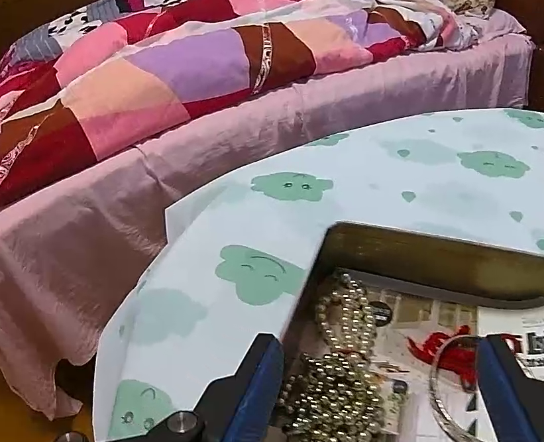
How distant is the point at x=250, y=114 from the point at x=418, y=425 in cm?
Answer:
74.3
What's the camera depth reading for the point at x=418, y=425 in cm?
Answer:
16.8
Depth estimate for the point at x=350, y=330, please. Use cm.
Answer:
21.1
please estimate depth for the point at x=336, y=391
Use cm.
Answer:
17.0
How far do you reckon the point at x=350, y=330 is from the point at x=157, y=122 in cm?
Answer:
65.8
